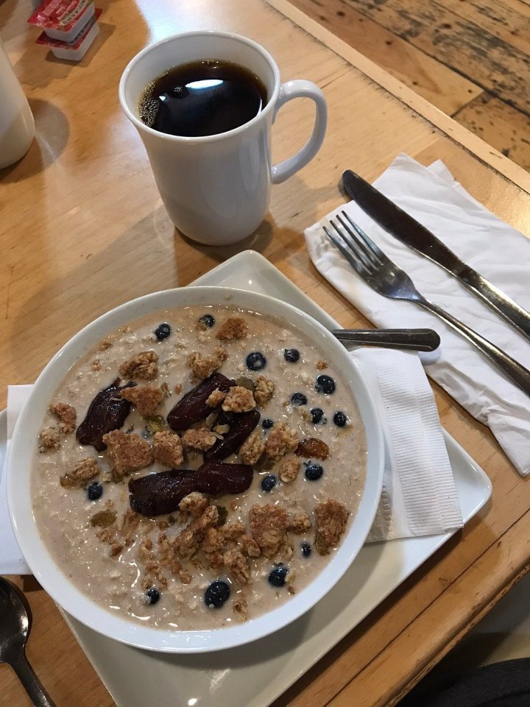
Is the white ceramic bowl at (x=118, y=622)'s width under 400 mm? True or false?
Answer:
true
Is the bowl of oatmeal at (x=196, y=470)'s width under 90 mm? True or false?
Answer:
false
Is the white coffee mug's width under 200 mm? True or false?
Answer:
true
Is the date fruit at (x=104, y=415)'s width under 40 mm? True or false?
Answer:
true
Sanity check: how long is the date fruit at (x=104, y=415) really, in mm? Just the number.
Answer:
35
